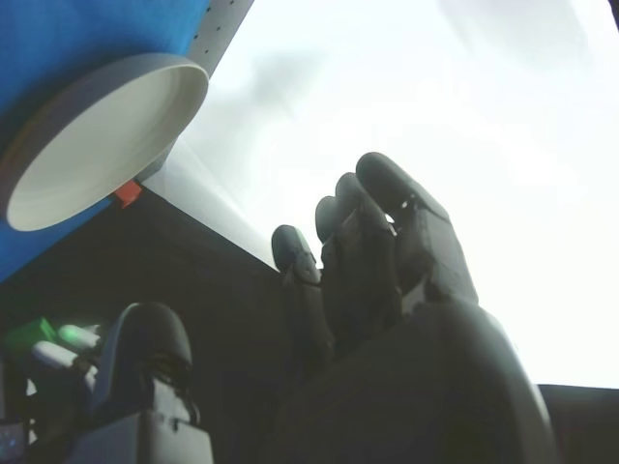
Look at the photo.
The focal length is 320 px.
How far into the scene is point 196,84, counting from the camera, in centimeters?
28.5 centimeters
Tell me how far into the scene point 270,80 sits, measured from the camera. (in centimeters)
36.6 centimeters
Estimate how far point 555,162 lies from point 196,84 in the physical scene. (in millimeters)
374 millimeters
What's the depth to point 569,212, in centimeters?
37.7 centimeters
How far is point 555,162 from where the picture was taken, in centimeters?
34.6 centimeters
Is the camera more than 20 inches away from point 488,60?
Nope
